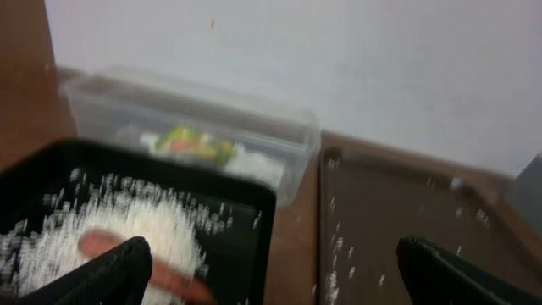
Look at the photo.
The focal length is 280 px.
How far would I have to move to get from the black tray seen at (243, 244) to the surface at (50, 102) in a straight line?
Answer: 17.3 in
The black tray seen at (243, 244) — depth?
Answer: 11.8 in
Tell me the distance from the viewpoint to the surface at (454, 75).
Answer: 21.4 in
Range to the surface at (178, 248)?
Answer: 10.9 in
